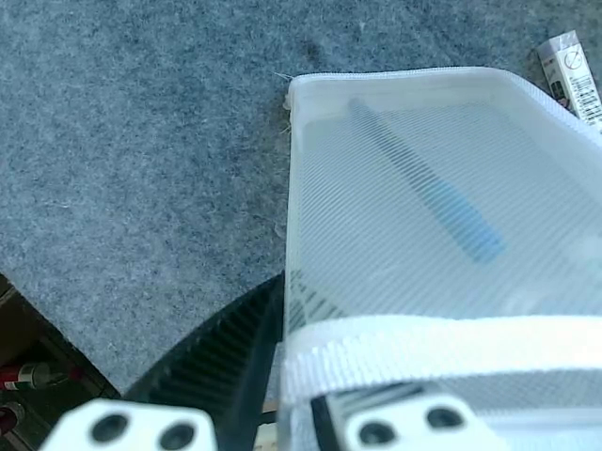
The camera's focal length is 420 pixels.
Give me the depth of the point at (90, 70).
Approximately 25.3 cm
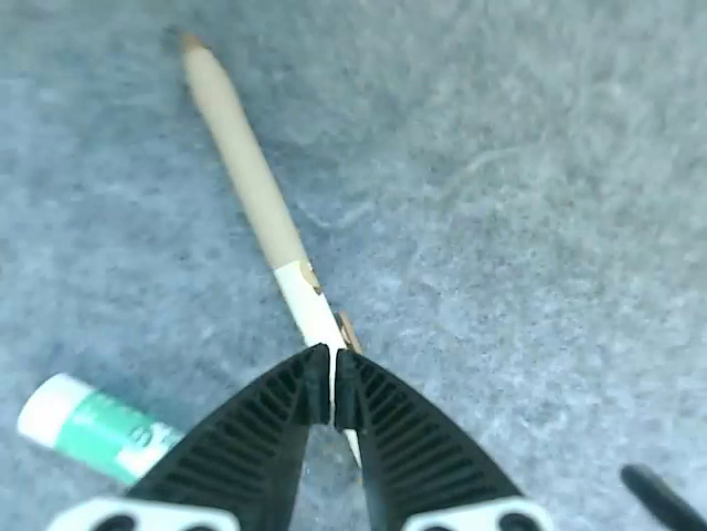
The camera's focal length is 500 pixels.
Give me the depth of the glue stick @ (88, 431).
Approximately 14.3 cm
